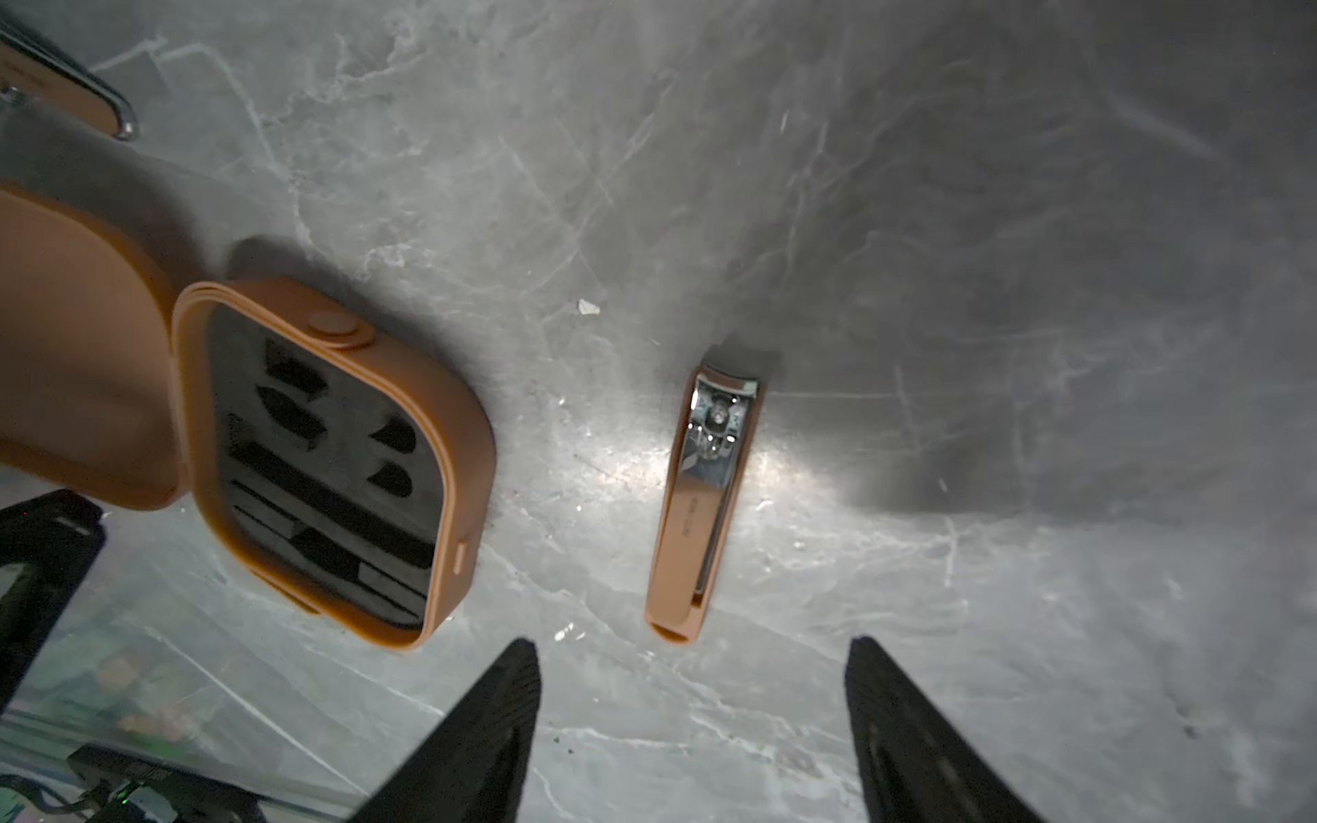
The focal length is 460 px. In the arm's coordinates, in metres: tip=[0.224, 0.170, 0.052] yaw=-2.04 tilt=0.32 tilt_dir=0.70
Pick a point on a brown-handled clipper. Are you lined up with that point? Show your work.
Brown-handled clipper: pixel (710, 447)
Spot straight below the gripper: (716, 541)
Gap right in the image ≈ -0.003 m
Gap up in the image ≈ 0.026 m
Image right, in the arm's axes = (cos(yaw), sin(yaw)) = (cos(-2.04), sin(-2.04)) = (-0.452, -0.892)
Image up, in the arm's axes = (-sin(yaw), cos(yaw)) = (0.892, -0.452)
Move = gap right · image right + gap up · image up = -0.003 · (-0.452, -0.892) + 0.026 · (0.892, -0.452) = (0.025, -0.009) m
Target = tip + move = (0.224, 0.170) + (0.025, -0.009) = (0.249, 0.161) m
Length of the move = √(0.025² + (-0.009)²) = 0.027 m
Lined up (within 0.02 m)? 0.027 ≥ 0.02, so no
